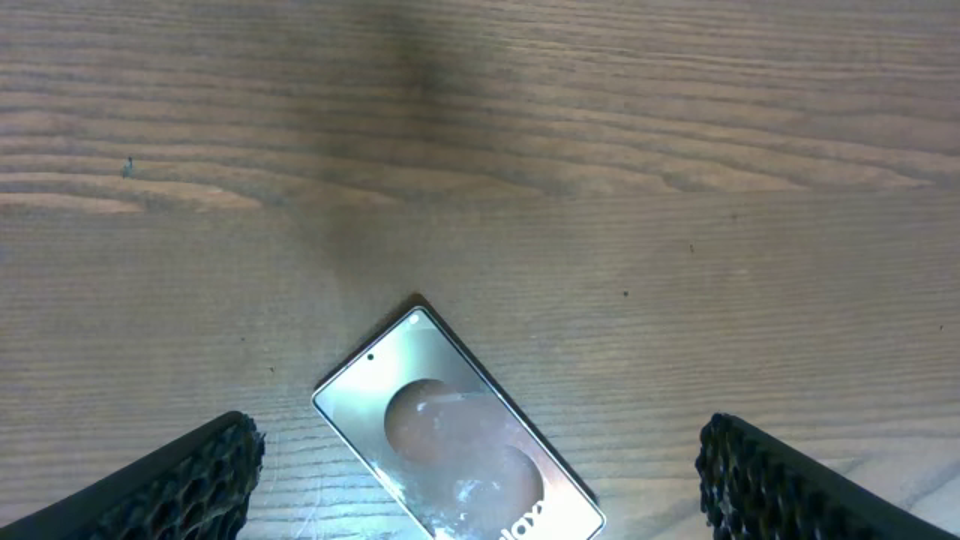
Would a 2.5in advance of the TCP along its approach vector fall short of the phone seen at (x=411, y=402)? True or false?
True.
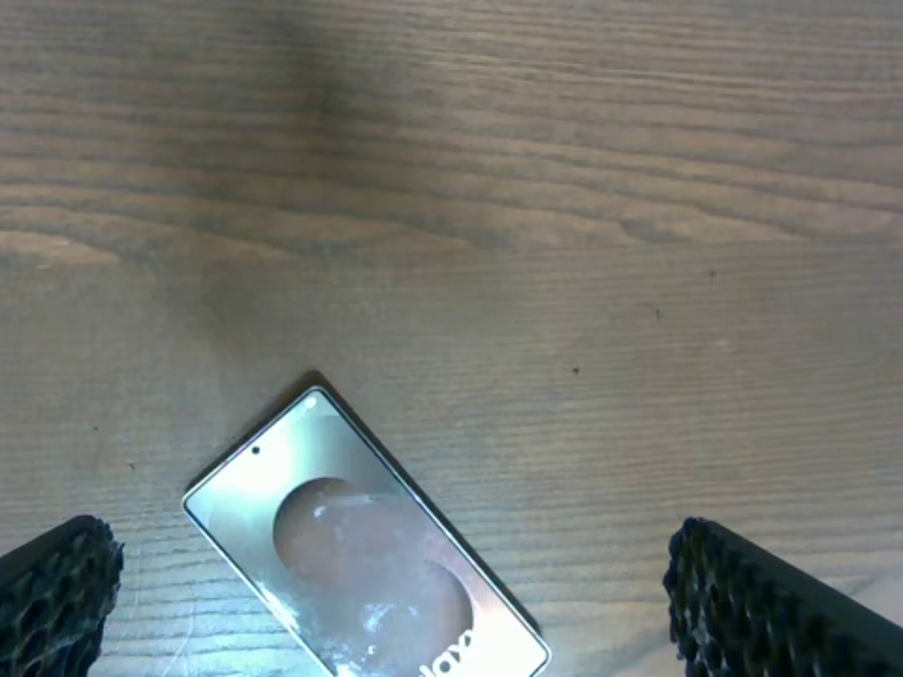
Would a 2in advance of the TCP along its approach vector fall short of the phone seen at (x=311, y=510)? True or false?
True.
